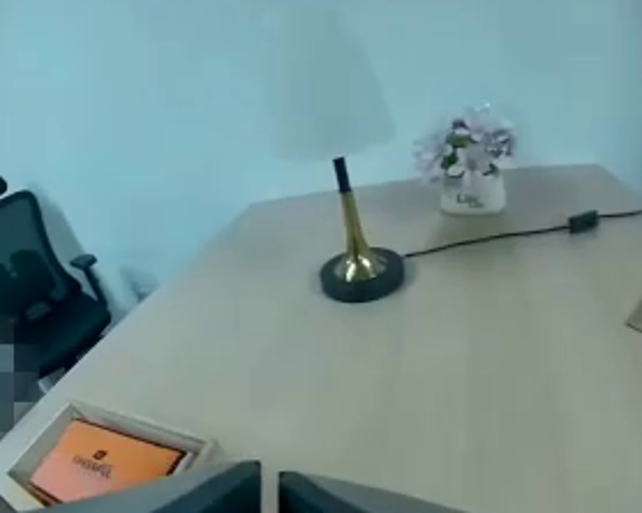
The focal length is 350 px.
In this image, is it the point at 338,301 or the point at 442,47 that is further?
the point at 442,47

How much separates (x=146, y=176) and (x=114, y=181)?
157mm

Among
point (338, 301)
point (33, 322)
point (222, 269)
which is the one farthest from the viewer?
point (33, 322)

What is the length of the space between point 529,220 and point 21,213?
5.541 feet

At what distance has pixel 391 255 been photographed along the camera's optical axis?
20.91 inches

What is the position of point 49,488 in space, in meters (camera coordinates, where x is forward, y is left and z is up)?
(0.206, 0.230, -0.196)

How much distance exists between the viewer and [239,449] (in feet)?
0.993

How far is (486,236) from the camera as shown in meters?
0.559

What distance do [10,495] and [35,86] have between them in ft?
4.452

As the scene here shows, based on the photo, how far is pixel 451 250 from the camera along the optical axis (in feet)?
1.780

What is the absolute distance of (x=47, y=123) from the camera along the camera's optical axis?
1.058 metres

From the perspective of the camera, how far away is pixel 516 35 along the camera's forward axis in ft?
2.220

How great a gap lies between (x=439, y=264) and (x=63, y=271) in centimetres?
148.3

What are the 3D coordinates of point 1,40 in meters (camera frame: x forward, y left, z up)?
(0.913, 1.168, 0.874)

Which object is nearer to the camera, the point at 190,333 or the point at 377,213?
the point at 190,333

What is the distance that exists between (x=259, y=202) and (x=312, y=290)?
56.9 cm

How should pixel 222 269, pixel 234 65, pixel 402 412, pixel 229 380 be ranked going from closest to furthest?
pixel 402 412
pixel 229 380
pixel 222 269
pixel 234 65

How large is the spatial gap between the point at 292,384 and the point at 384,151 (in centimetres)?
67.3

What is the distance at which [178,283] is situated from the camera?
0.683 meters

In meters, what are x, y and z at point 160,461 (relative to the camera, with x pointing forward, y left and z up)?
(0.221, 0.121, -0.156)

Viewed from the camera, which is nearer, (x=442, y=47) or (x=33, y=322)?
(x=442, y=47)

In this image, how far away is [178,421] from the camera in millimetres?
350

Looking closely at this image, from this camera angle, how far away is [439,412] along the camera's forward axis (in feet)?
0.978
